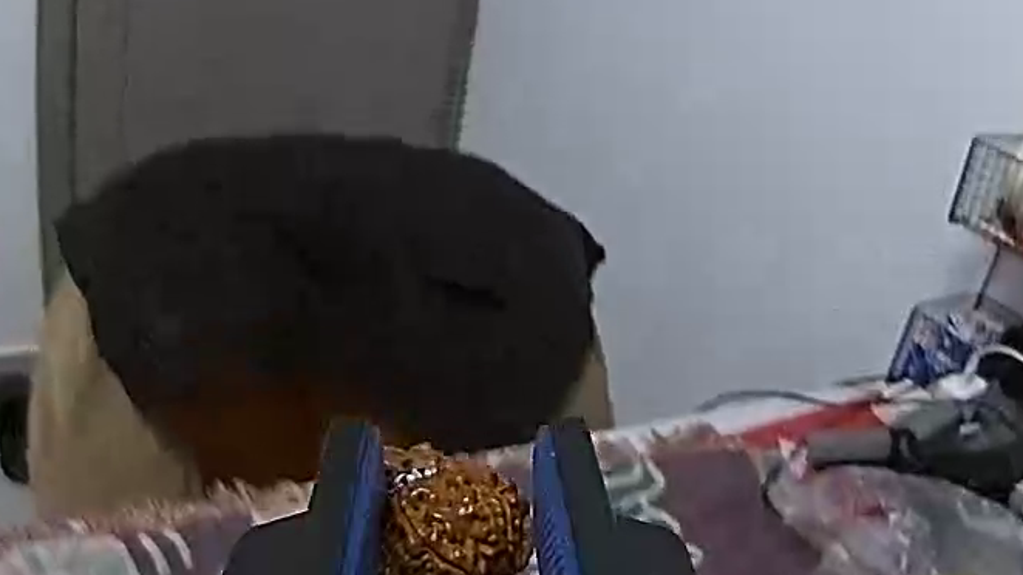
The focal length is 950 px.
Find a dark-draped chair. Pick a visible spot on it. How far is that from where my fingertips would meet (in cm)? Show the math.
Where the fingertips would meet: at (450, 447), depth ≈ 13.1 cm
Dark-draped chair: at (329, 277), depth ≈ 80.7 cm
Forward = object depth − fingertip depth = 80.7 − 13.1 = 67.6 cm
Right of the fingertips ≈ -10.4 cm
Down from the fingertips ≈ 3.2 cm
Distance = √(forward² + right² + down²) = √(67.6² + (-10.4)² + 3.2²) = 68.5 cm
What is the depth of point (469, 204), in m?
0.869
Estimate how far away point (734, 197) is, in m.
1.337
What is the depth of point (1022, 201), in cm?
81.7
